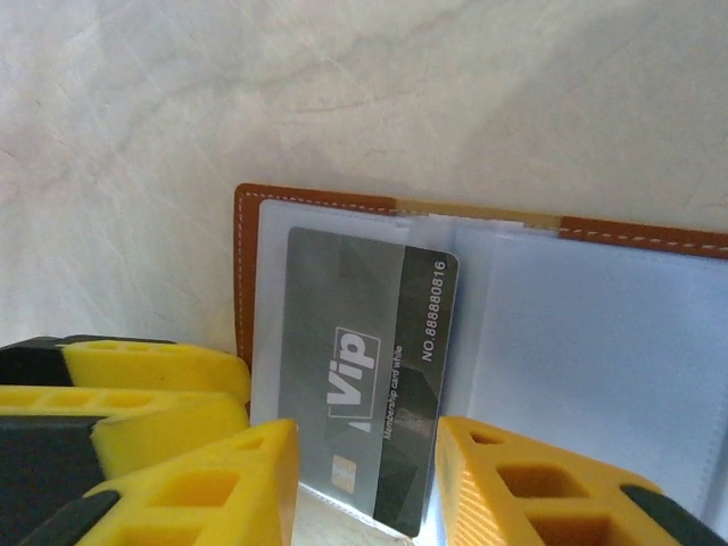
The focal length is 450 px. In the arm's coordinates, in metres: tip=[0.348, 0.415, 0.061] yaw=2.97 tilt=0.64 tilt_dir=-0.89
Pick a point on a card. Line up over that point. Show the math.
Card: at (365, 363)
Spot straight below the gripper: (430, 392)
Gap right in the picture ≈ -0.019 m
Gap up in the picture ≈ 0.007 m
Picture right, in the arm's axes = (cos(yaw), sin(yaw)) = (cos(2.97), sin(2.97)) = (-0.985, 0.171)
Picture up, in the arm's axes = (-sin(yaw), cos(yaw)) = (-0.171, -0.985)
Move = gap right × picture right + gap up × picture up = -0.019 × (-0.985, 0.171) + 0.007 × (-0.171, -0.985) = (0.018, -0.010) m
Goal = tip + move = (0.348, 0.415) + (0.018, -0.010) = (0.366, 0.405) m
Distance to move = √(0.018² + (-0.010)²) = 0.021 m
Lined up before the move (within 0.02 m)? 0.021 ≥ 0.02, so no
